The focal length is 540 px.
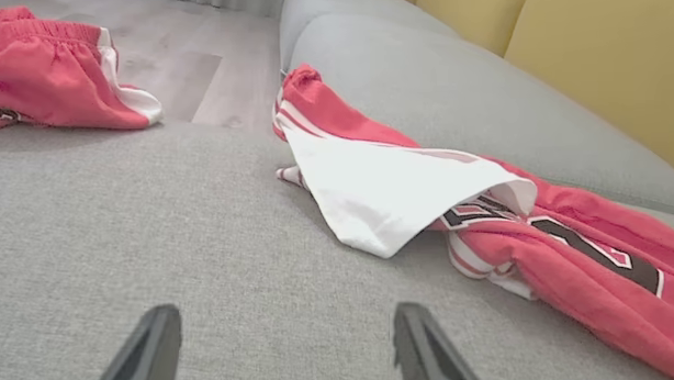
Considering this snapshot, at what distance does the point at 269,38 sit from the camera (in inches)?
118.27

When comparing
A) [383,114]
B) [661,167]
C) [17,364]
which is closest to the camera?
[17,364]

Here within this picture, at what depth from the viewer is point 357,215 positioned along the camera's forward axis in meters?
0.31

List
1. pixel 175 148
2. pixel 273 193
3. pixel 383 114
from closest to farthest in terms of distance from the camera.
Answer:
pixel 273 193
pixel 175 148
pixel 383 114

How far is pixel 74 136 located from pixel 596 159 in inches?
26.10

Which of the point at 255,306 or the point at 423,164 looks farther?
the point at 423,164

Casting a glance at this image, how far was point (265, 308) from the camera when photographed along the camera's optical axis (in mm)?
242

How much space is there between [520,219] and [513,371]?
9.6cm

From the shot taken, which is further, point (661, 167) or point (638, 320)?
point (661, 167)

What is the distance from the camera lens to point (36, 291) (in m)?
0.22

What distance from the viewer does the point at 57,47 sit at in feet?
1.20

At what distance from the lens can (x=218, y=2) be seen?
3.68 metres

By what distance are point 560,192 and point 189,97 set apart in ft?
5.18

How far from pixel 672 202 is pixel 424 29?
1.07 m

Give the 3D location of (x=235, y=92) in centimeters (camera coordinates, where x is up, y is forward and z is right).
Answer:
(33.7, 193.7, -35.9)

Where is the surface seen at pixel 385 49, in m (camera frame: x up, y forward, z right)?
(0.265, 1.104, 0.091)

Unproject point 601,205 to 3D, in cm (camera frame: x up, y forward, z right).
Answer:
(-1.2, 36.7, 17.1)

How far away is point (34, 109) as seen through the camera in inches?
14.02

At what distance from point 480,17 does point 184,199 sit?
1.82 metres

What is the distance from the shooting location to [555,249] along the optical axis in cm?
28.1

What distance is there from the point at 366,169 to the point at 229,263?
0.10 m

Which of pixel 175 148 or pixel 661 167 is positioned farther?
pixel 661 167

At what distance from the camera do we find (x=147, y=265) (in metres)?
0.25
